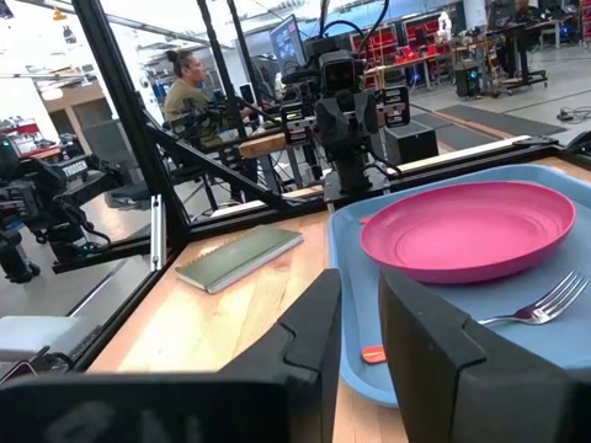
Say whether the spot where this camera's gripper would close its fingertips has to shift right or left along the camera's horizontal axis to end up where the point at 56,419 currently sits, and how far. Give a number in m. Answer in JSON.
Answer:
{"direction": "left", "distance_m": 0.040}

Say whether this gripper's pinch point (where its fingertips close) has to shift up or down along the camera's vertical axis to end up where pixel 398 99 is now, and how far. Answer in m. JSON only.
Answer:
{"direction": "up", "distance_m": 0.202}

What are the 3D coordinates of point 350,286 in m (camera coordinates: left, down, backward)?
(-0.067, 0.078, -0.480)

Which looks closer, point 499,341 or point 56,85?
point 499,341

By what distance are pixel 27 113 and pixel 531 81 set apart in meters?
5.458

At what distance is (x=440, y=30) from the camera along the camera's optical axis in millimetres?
4794

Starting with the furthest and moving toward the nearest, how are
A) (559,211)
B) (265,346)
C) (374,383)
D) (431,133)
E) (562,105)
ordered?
(562,105) → (431,133) → (559,211) → (374,383) → (265,346)

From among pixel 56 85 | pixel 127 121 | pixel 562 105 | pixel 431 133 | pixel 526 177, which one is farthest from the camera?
pixel 56 85

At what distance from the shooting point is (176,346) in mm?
480

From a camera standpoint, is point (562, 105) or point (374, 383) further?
point (562, 105)

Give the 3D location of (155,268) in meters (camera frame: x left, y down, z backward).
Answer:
(0.241, 0.083, -0.719)

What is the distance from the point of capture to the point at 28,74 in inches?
164.35

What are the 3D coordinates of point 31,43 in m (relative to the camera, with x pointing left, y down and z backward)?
(2.590, -1.754, -4.142)

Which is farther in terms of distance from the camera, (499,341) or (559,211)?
(559,211)

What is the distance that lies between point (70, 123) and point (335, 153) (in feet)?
14.633

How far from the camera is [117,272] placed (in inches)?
33.87

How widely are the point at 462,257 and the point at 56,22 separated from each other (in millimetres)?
4962

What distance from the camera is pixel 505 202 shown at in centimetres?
52.6

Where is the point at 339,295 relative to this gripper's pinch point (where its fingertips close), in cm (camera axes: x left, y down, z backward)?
(1.0, -0.2, 2.1)

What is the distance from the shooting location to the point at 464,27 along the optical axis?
15.496 ft

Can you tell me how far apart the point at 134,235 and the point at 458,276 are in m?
0.698

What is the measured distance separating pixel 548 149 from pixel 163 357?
696 millimetres

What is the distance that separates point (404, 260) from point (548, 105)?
404.3 cm

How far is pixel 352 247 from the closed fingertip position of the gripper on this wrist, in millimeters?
476

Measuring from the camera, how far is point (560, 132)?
287.5 cm

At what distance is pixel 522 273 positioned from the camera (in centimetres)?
40.3

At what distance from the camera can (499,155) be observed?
0.719 m
